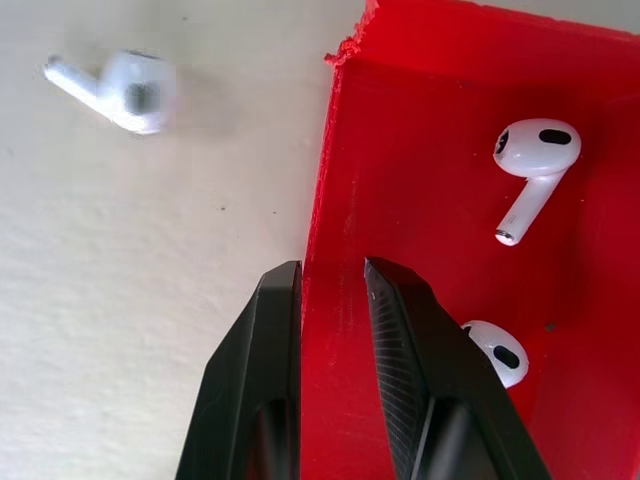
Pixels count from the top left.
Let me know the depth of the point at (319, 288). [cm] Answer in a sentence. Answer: The z-distance from the camera to the point at (319, 288) is 10.5 cm.
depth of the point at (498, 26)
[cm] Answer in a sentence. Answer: Along the camera's viewing axis, the point at (498, 26) is 7.2 cm out.
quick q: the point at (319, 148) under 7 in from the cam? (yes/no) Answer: Yes.
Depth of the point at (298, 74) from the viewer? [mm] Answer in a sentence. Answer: The point at (298, 74) appears at a camera distance of 96 mm.
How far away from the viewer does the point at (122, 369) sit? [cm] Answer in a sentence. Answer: The distance from the camera to the point at (122, 369) is 10.9 cm.
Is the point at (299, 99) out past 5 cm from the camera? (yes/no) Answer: Yes.
